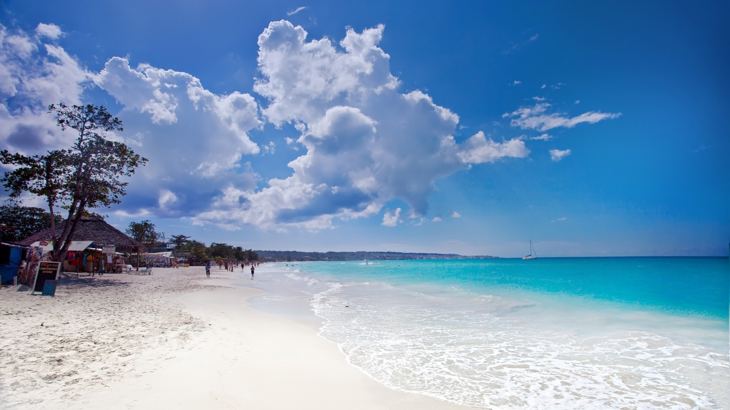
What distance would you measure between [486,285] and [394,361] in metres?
22.6

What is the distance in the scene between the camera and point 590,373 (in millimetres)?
6266

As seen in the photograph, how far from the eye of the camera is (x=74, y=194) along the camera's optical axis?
688 inches

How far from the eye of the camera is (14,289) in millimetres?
12930

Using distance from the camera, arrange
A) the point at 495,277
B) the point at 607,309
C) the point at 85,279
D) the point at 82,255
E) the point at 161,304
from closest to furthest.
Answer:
the point at 161,304, the point at 607,309, the point at 85,279, the point at 82,255, the point at 495,277

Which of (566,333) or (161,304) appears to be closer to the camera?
(566,333)

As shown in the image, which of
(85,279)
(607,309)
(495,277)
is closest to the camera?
(607,309)

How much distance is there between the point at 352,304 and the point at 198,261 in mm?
65261

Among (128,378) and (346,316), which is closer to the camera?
(128,378)

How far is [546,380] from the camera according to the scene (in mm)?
5812

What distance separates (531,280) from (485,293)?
1856 cm

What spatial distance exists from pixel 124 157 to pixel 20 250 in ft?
22.6

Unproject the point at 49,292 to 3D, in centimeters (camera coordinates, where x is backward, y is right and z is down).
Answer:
(-1159, -1182, 329)

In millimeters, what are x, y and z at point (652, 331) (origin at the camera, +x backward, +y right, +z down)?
(-10289, 9551, 4202)

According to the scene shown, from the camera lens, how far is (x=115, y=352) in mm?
5707

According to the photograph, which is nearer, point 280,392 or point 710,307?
point 280,392

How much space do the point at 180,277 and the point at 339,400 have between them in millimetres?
28633

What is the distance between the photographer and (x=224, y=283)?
2550cm

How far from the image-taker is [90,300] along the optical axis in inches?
453

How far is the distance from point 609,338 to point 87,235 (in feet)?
111

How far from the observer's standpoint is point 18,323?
23.7ft

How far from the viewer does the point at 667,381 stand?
594 cm

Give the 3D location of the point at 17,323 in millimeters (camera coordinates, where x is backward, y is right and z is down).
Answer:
(-7211, -8101, 2758)
